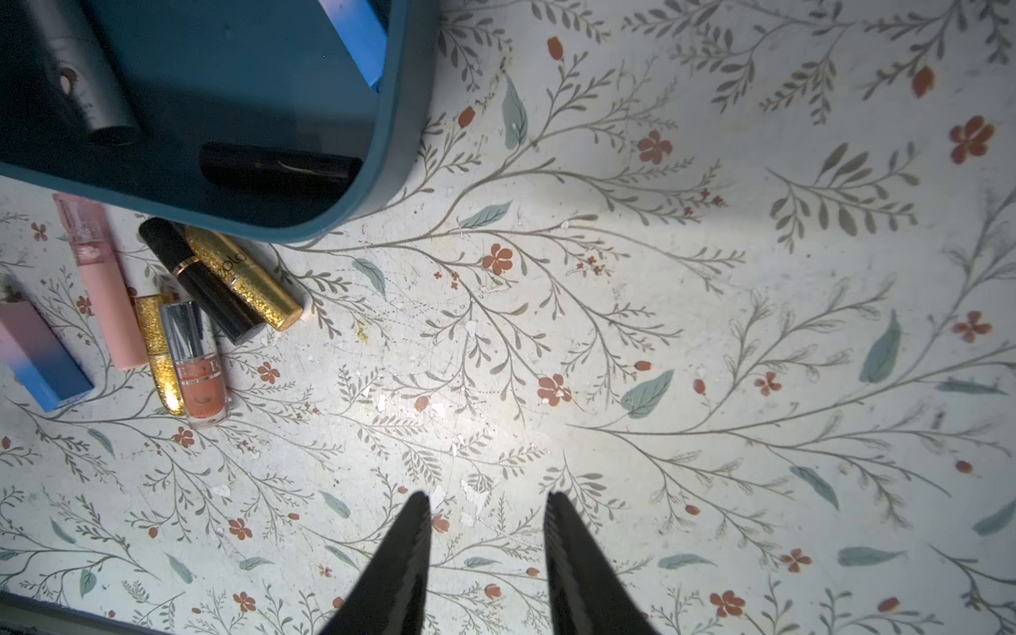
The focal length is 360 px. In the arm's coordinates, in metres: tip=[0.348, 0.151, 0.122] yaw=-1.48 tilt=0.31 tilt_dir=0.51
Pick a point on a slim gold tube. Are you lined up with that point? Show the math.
Slim gold tube: pixel (146, 305)
Where the gripper would land: (520, 369)
Gap right in the image: about -0.222 m
Gap up in the image: about 0.030 m
Image right, in the arm's axes = (cos(yaw), sin(yaw)) = (cos(-1.48), sin(-1.48)) = (0.091, -0.996)
Image up, in the arm's axes = (-sin(yaw), cos(yaw)) = (0.996, 0.091)
Move = gap right * image right + gap up * image up = -0.222 * (0.091, -0.996) + 0.030 * (0.996, 0.091) = (0.010, 0.224) m
Target = tip + move = (0.348, 0.151) + (0.010, 0.224) = (0.358, 0.375) m
Distance to move = sqrt(0.010^2 + 0.224^2) = 0.224 m
Lined up (within 0.02 m)? 0.224 >= 0.02, so no
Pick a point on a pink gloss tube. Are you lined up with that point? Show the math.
Pink gloss tube: pixel (82, 215)
Where the gripper would land: (520, 369)
Gap right in the image: about -0.260 m
Gap up in the image: about 0.079 m
Image right, in the arm's axes = (cos(yaw), sin(yaw)) = (cos(-1.48), sin(-1.48)) = (0.091, -0.996)
Image up, in the arm's axes = (-sin(yaw), cos(yaw)) = (0.996, 0.091)
Move = gap right * image right + gap up * image up = -0.260 * (0.091, -0.996) + 0.079 * (0.996, 0.091) = (0.055, 0.266) m
Target = tip + move = (0.348, 0.151) + (0.055, 0.266) = (0.403, 0.417) m
Distance to move = sqrt(0.055^2 + 0.266^2) = 0.272 m
Lined up (within 0.02 m)? 0.272 >= 0.02, so no
